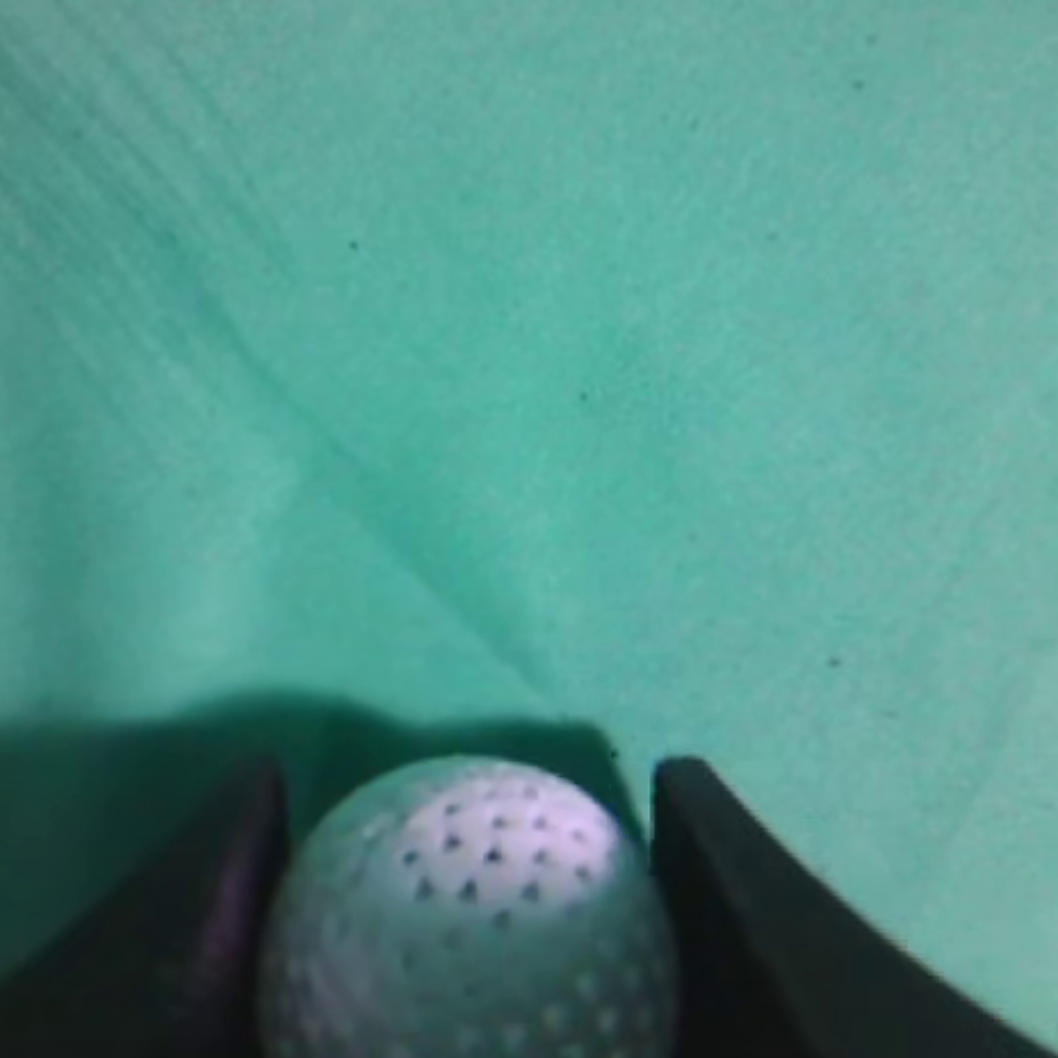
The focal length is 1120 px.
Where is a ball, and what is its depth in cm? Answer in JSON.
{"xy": [468, 940], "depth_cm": 9.4}
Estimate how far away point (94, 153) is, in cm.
15.0
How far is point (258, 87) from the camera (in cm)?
15.0
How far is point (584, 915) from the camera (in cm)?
9.6
